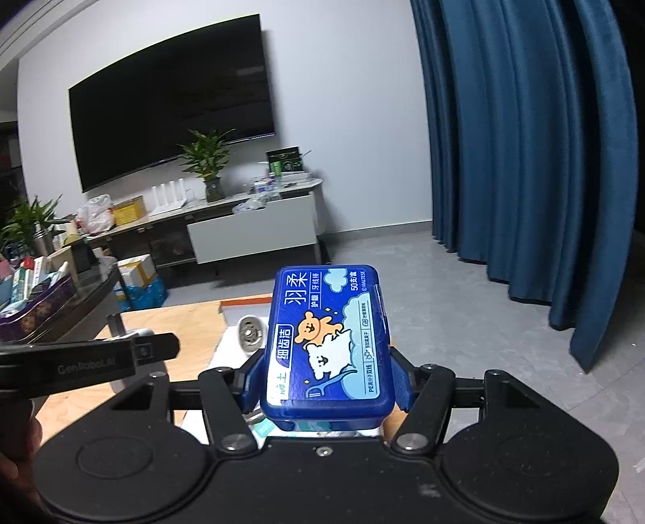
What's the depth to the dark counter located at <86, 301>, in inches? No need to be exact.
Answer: 21 in
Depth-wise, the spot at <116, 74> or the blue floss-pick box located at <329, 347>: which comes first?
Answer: The blue floss-pick box located at <329, 347>
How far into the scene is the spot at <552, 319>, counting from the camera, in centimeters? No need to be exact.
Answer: 89 cm
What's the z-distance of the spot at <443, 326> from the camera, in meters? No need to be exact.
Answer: 1.04 m
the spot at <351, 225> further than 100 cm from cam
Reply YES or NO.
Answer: YES
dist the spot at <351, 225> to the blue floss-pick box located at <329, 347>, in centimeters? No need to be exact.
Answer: 186 cm
